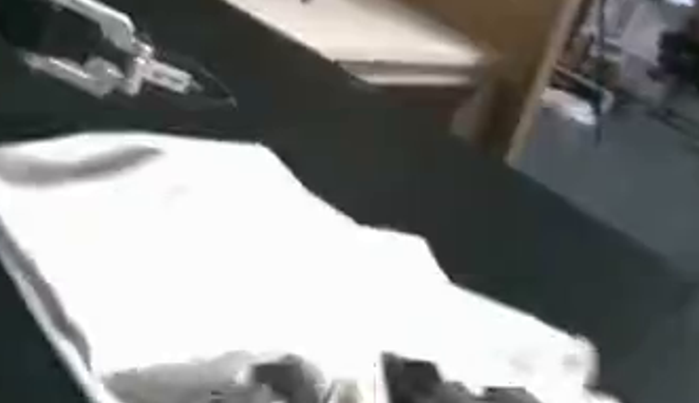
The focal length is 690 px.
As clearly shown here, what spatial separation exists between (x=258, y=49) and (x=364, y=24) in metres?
0.414

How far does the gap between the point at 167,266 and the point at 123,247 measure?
0.083ft

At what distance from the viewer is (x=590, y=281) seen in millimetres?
520

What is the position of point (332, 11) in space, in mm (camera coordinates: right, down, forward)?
(-32, -327, 1191)

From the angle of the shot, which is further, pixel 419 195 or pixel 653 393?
pixel 419 195

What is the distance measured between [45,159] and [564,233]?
1.357ft

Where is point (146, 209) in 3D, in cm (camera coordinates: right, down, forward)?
(-11.8, 0.5, 39.3)

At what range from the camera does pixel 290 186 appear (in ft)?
1.594

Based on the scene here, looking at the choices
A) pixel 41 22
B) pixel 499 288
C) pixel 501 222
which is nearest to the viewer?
pixel 41 22

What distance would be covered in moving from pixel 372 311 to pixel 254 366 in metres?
0.089

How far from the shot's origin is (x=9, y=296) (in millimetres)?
305

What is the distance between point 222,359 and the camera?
0.304 meters

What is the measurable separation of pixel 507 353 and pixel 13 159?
0.987ft

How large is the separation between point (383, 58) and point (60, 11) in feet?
2.533

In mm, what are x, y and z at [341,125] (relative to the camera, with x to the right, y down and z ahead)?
(-9, -72, 660)

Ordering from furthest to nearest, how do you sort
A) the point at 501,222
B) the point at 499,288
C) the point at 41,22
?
1. the point at 501,222
2. the point at 499,288
3. the point at 41,22

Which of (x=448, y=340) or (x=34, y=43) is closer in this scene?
(x=34, y=43)

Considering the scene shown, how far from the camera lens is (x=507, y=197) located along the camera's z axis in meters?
0.628

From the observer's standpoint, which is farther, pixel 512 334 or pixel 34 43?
pixel 512 334

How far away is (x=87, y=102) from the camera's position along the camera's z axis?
0.523 meters

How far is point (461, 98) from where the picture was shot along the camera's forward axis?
1.346 meters

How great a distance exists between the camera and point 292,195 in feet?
1.562

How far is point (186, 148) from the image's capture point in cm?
47.8
